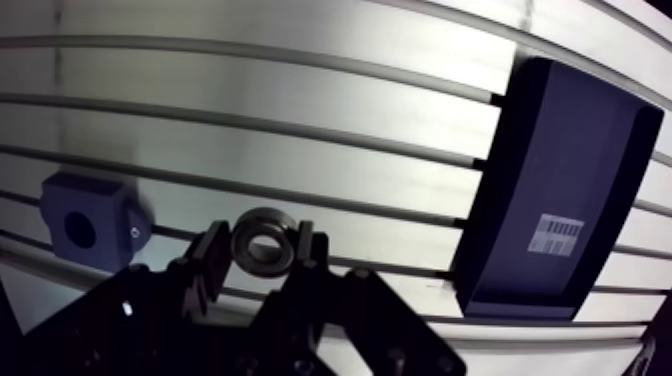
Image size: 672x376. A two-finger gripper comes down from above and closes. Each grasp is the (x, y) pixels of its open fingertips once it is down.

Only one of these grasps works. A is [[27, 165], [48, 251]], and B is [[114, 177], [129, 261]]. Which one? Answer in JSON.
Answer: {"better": "B", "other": "misses"}

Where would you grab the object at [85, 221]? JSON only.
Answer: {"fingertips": [[114, 174], [121, 266]]}

